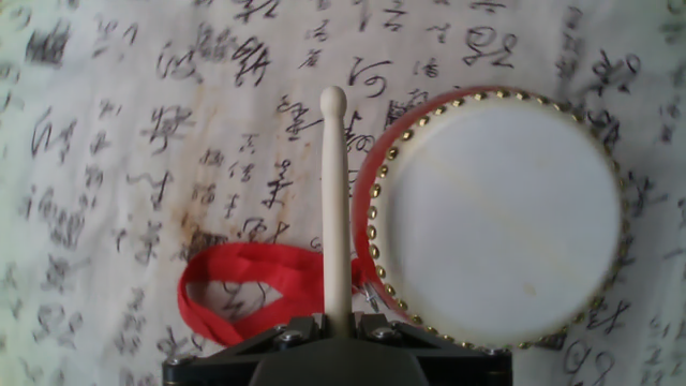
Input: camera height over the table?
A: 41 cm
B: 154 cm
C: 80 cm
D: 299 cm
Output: A
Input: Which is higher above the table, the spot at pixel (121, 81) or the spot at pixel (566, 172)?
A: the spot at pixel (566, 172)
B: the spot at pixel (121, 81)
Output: A
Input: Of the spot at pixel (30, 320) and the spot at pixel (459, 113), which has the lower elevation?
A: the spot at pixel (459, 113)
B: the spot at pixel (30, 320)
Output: B
